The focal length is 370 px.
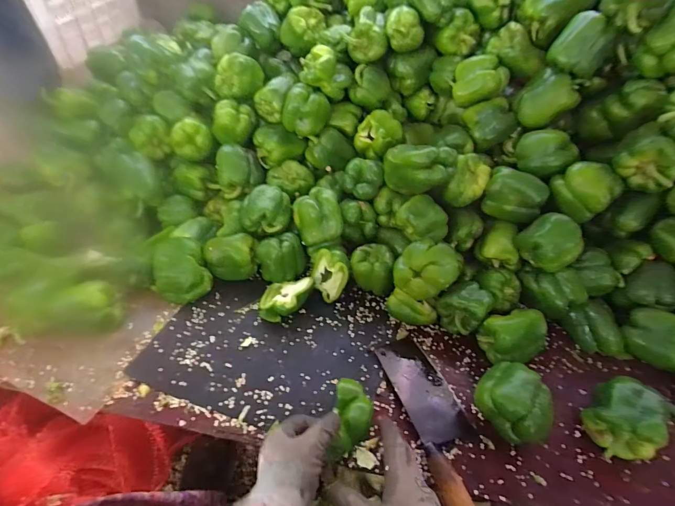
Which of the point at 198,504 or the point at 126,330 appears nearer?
the point at 198,504

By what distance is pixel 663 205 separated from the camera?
2.271ft

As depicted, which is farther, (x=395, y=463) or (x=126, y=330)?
(x=126, y=330)

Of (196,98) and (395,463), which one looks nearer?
(395,463)

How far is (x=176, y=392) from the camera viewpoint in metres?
0.589

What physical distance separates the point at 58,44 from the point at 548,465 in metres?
1.365

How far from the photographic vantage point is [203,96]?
855 mm

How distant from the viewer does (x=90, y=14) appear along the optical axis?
3.448 feet

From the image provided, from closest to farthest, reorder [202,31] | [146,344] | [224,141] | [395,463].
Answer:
[395,463] < [146,344] < [224,141] < [202,31]

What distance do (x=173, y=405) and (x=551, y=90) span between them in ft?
2.778

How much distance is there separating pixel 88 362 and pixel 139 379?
0.103 meters

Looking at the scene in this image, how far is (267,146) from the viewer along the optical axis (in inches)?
31.68

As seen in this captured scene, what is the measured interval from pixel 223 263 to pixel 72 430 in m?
0.381

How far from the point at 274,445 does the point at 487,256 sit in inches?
20.22

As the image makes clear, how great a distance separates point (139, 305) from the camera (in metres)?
0.700

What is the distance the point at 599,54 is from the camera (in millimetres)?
652

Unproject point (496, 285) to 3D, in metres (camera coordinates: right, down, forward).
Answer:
(0.286, 0.059, 0.676)

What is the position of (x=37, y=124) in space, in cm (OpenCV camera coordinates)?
(-66.8, -28.7, 83.5)

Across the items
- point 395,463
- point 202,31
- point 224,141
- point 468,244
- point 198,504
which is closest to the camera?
point 395,463

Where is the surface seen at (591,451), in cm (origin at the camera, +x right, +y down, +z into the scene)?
(34.8, 27.2, 51.3)

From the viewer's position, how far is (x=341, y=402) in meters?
0.451

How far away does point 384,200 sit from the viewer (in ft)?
2.451

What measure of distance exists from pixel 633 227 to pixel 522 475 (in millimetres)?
521
